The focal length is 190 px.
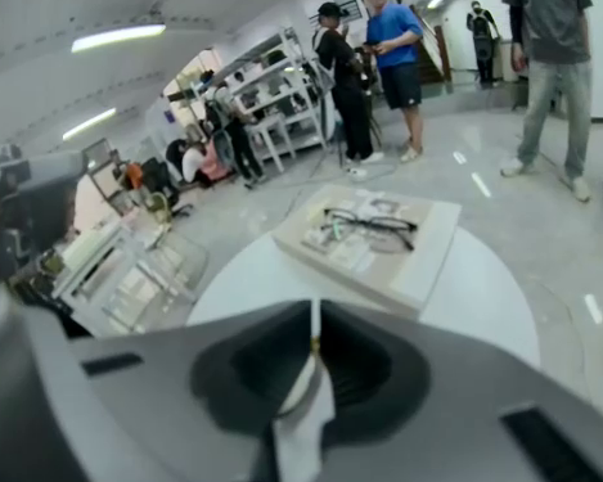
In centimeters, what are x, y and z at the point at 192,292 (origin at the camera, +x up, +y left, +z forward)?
(-46.7, 94.3, 158.3)

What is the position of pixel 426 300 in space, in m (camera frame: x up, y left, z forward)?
(-0.064, -0.124, 0.174)

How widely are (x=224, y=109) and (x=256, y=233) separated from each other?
1513 mm

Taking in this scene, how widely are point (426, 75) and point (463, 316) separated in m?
5.365

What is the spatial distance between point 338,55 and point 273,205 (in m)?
1.565

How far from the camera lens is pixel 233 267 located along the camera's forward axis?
1.333 feet

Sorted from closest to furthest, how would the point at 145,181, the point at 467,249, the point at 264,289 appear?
1. the point at 467,249
2. the point at 264,289
3. the point at 145,181

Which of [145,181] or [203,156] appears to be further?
[203,156]

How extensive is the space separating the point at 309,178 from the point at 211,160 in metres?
2.214

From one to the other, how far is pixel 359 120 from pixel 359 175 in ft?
1.764

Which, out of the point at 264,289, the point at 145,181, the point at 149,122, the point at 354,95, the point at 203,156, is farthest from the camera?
the point at 149,122

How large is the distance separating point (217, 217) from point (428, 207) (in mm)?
2588

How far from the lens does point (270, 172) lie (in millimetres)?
2856

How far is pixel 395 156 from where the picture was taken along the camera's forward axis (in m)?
1.749

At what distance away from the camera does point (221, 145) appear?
2143 millimetres

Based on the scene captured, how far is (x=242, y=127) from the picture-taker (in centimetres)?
213.3

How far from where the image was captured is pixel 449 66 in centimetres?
233.8

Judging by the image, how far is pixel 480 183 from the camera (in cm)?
102.7

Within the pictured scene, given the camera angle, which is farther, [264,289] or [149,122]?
[149,122]

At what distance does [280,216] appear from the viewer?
180.1 centimetres

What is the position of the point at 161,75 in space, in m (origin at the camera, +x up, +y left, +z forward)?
(3.630, 3.383, 2.928)

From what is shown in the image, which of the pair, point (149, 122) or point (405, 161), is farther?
point (149, 122)

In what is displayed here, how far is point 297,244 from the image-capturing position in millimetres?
317
